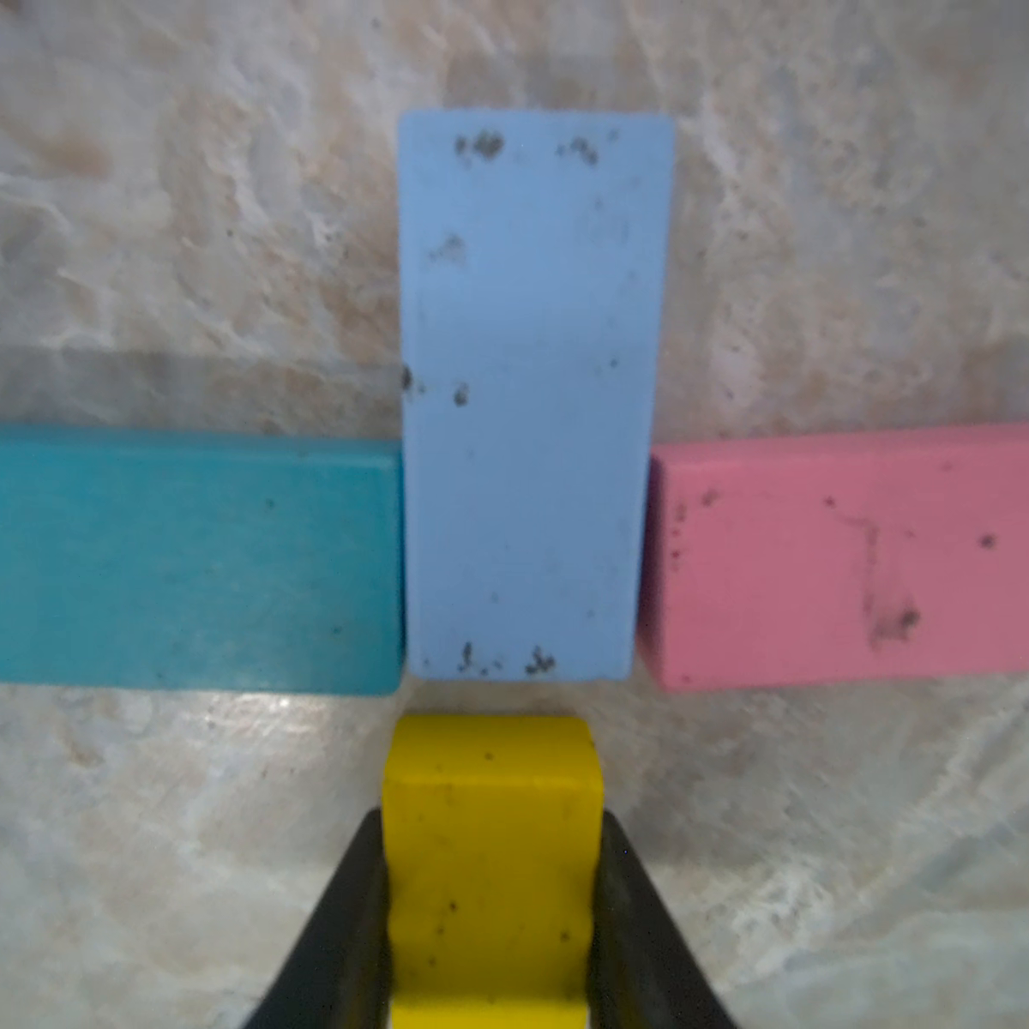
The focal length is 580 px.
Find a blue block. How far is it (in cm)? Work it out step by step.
Position in the image: (533, 393)
Edge pixels: (402, 393), (653, 398)
Size in the image = √((653 - 402)² + (398 - 393)²) = 251 px
Actual size ≈ 2.9 cm
Depth = focal length × actual size / size in the image = 580 × 2.9 / 251 = 6.7 cm
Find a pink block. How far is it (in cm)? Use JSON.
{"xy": [904, 551], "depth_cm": 7.1}
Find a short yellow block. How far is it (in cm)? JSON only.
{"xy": [492, 856], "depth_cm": 7.8}
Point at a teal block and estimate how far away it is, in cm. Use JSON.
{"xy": [156, 556], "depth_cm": 7.0}
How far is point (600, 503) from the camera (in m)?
0.070
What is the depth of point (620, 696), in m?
0.092
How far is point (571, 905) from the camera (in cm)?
8.0
